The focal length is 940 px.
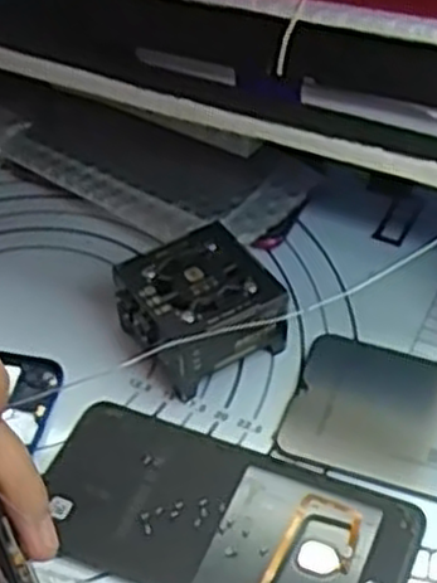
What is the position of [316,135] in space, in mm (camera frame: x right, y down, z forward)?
(40, -63, 389)

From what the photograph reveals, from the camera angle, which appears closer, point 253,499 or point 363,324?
point 253,499

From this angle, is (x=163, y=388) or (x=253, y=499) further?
(x=163, y=388)

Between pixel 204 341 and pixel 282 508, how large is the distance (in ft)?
0.25

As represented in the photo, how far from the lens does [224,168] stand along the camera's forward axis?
479 mm

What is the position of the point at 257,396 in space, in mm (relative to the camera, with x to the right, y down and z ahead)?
(17, 46, 409)

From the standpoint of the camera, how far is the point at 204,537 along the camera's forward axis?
36.0 cm

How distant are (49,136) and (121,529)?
8.56 inches

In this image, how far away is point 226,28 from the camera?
37.6 cm

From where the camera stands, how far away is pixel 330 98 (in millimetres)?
382

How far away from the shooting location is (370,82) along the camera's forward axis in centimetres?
37.0

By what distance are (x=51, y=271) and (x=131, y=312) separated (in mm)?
74

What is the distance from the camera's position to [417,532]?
0.36 metres

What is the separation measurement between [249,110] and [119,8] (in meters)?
0.06

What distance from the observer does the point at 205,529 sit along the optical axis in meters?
0.36

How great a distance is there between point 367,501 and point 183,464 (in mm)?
77

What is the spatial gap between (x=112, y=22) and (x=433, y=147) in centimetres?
13.9

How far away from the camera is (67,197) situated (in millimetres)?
486

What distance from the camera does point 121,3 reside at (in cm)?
38.6

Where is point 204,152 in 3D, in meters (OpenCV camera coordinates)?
(-0.007, -0.069, 0.486)
